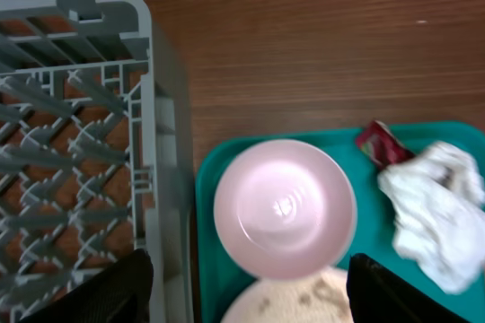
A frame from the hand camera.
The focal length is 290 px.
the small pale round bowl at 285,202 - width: 0.119 m
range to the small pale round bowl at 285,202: 0.268 m
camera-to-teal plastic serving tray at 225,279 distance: 0.284 m
